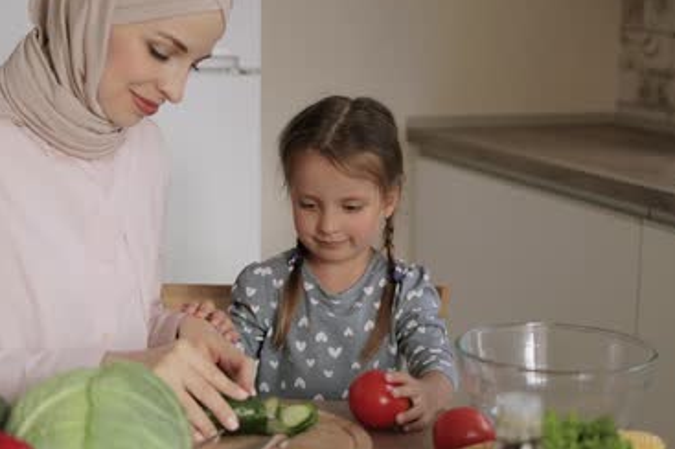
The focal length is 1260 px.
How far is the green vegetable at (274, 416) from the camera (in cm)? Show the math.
Edges: (234, 411), (318, 413)
True size ≈ 9.1 cm
Apparent size = √((318 - 234)² + (413 - 411)²) = 84 px
Distance from the camera = focal length · true size / apparent size = 1260 · 9.1 / 84 = 136.5 cm
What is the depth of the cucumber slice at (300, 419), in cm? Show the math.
Edges: (278, 416), (317, 416)
True size ≈ 4.4 cm
Apparent size = 317 - 278 = 39 px
Distance from the camera = focal length · true size / apparent size = 1260 · 4.4 / 39 = 142.2 cm
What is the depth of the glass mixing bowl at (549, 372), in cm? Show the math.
Edges: (456, 346), (658, 357)
True size ≈ 20.8 cm
Apparent size = √((658 - 456)² + (357 - 346)²) = 202 px
Distance from the camera = focal length · true size / apparent size = 1260 · 20.8 / 202 = 129.7 cm
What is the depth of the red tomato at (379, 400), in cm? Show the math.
Edges: (355, 378), (398, 427)
True size ≈ 7.3 cm
Apparent size = √((398 - 355)² + (427 - 378)²) = 65 px
Distance from the camera = focal length · true size / apparent size = 1260 · 7.3 / 65 = 141.5 cm
